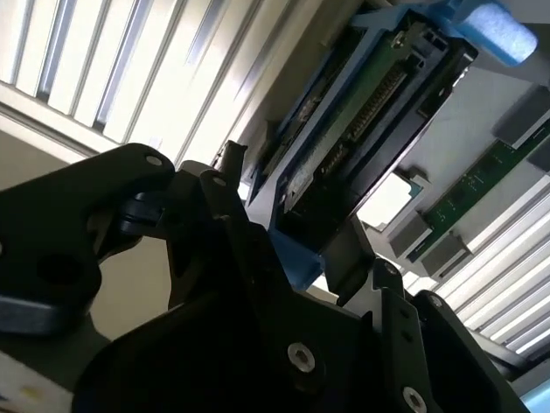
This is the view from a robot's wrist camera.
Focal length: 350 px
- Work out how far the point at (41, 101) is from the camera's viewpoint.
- I'd estimate 252 mm.
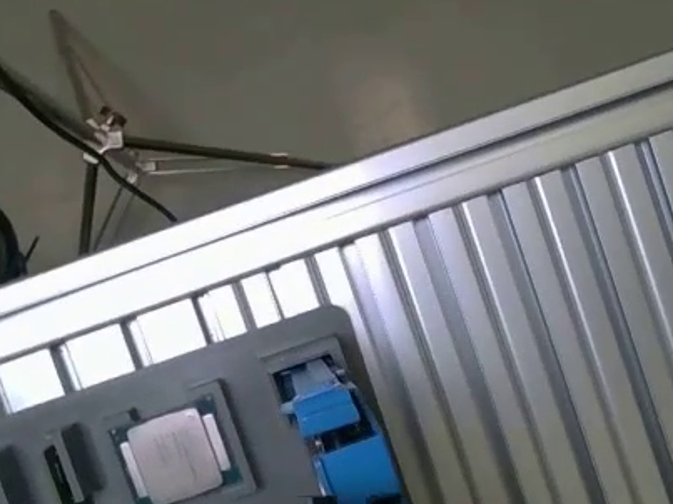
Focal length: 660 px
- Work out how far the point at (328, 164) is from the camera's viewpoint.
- I'd estimate 1194 mm.
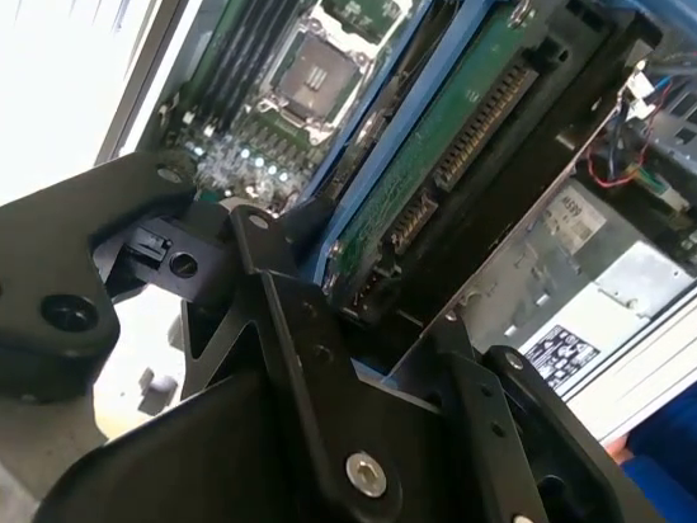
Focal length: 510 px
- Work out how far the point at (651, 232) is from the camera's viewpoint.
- I'd estimate 420 mm.
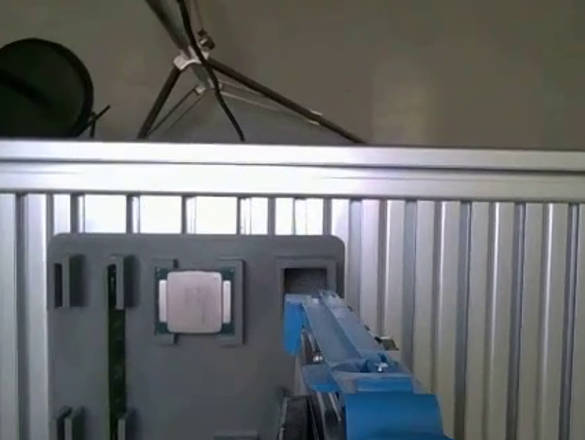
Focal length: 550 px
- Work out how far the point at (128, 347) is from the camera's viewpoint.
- I'd estimate 373 mm.
